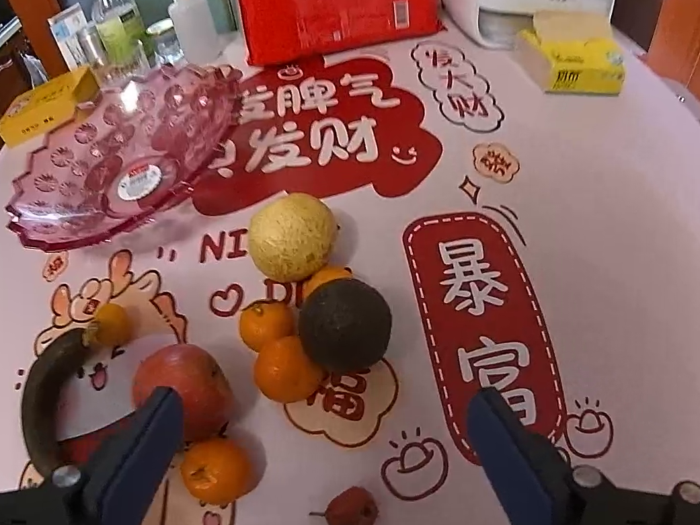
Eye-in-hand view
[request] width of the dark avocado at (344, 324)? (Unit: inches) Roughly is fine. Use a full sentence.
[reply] To fit around the dark avocado at (344, 324), the fingers should spread 2in.
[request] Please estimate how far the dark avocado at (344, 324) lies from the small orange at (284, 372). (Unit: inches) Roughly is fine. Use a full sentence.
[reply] The vector from the dark avocado at (344, 324) to the small orange at (284, 372) has a length of 2in.
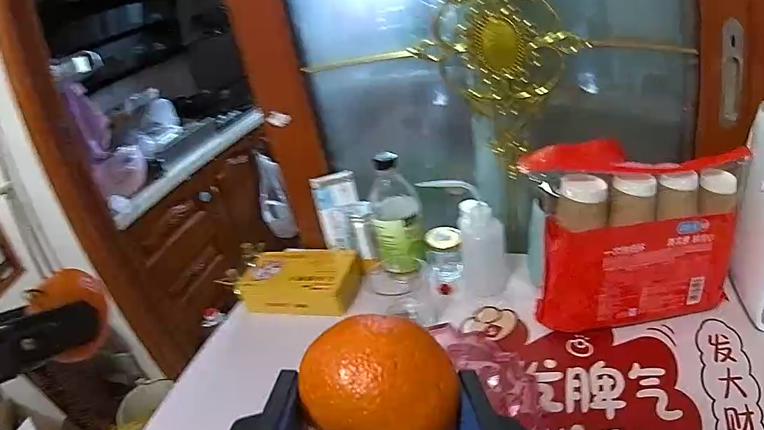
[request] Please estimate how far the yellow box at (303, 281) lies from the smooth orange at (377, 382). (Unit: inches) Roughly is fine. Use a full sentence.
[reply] The vector from the yellow box at (303, 281) to the smooth orange at (377, 382) has a length of 21in.
